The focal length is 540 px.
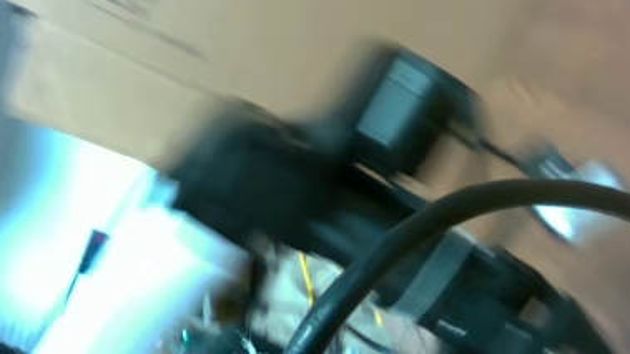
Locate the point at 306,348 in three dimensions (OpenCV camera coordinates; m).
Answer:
(-0.001, 0.026, 0.081)

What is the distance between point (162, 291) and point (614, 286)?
16.51 inches

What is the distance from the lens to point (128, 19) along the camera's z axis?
0.730m

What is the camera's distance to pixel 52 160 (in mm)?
3071

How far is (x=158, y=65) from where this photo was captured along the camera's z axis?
2.498 ft

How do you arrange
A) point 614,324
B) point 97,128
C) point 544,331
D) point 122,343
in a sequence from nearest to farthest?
point 544,331 → point 122,343 → point 614,324 → point 97,128

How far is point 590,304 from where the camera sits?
1.698 feet

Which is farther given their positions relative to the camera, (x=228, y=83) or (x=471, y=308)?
(x=228, y=83)

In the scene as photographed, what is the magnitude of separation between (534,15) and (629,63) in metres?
0.207

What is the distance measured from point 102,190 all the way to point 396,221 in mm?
3209

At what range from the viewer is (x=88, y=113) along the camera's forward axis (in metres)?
0.755

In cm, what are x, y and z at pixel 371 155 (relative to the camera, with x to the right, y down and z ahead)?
(2.9, -1.1, 28.2)

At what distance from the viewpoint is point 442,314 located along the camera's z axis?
0.818 ft

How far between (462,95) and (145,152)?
1.979 feet

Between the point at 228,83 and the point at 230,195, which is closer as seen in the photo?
the point at 230,195

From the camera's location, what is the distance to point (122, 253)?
0.274m

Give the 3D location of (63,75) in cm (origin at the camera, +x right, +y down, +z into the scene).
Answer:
(-34.7, -14.0, 72.8)

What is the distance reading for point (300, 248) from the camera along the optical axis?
290 mm

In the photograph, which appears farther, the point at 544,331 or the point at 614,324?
the point at 614,324

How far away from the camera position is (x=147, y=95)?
770 mm

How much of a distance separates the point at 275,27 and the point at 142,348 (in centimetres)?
58.7

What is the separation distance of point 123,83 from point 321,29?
29.7 centimetres

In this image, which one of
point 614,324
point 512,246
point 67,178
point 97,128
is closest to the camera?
point 614,324
